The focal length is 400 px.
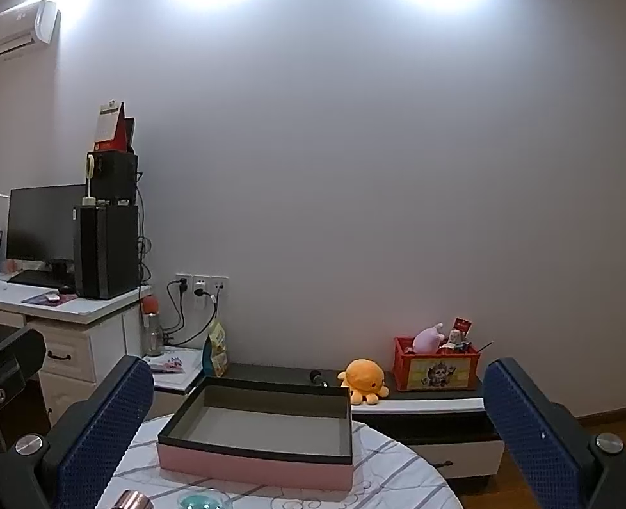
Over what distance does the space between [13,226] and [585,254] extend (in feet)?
9.21

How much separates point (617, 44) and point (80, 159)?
2.93 metres

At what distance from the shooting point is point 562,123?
1536 millimetres

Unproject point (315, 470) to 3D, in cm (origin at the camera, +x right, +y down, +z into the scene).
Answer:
(0.3, 29.0, 47.3)

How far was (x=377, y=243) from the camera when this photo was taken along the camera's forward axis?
1626mm

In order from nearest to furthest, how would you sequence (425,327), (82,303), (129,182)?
(82,303)
(129,182)
(425,327)

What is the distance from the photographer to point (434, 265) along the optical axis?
63.88 inches

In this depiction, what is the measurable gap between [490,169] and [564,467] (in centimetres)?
172.4

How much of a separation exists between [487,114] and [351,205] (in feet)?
2.45

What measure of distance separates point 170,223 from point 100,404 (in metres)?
1.69

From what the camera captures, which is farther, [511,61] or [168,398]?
[511,61]

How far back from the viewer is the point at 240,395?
2.300 ft

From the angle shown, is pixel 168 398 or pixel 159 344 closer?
pixel 168 398

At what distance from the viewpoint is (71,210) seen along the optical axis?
4.951 feet

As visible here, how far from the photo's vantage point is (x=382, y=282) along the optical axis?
1.64 m

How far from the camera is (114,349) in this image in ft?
4.39

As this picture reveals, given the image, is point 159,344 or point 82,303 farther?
point 159,344

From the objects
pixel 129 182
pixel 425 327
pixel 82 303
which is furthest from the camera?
pixel 425 327

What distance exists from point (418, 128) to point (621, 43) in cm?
143.4

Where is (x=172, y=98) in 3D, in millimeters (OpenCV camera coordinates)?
(-640, -704, 1618)

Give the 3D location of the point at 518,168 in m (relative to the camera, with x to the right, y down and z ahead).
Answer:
(0.917, -0.381, 1.569)

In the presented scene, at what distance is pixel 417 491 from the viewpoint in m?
0.46

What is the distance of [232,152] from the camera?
162.4 cm
